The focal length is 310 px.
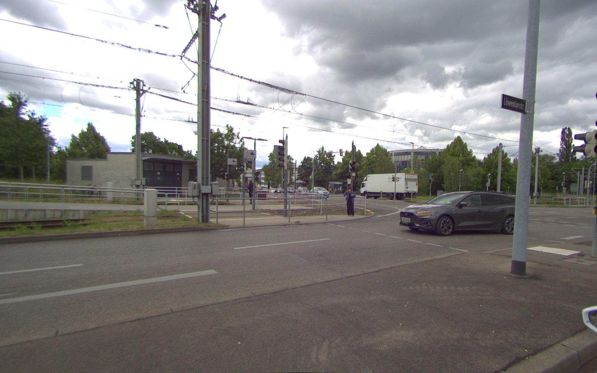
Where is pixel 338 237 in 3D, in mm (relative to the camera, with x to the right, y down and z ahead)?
(1096, 1360, 8877)

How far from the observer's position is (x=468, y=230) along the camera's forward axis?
10.9 metres

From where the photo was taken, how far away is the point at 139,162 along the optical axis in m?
26.6

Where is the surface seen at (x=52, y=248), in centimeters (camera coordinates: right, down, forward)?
(-545, 127, 673)

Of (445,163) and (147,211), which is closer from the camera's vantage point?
(147,211)

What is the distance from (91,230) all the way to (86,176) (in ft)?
80.0

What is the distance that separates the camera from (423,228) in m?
11.2

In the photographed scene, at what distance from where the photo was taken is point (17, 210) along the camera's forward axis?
12.7 meters

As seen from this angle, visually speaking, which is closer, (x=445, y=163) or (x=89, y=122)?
(x=89, y=122)

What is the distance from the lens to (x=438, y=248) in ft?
24.6

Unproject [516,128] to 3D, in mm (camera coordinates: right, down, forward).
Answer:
(3493, -942, 4952)

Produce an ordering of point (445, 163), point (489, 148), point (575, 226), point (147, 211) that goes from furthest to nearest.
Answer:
point (489, 148), point (445, 163), point (575, 226), point (147, 211)

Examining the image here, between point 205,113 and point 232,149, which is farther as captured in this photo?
point 232,149

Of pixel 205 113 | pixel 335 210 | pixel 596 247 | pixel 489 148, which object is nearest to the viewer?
pixel 596 247

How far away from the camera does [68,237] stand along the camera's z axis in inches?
318

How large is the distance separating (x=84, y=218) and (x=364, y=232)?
1134cm

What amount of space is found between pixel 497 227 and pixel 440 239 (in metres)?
4.65

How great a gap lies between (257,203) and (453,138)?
5985cm

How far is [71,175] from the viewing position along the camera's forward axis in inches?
1131

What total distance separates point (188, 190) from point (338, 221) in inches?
239

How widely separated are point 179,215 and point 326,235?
7065 millimetres

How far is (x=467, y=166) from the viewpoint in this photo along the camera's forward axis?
5447 centimetres

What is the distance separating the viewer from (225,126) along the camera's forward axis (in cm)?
3299
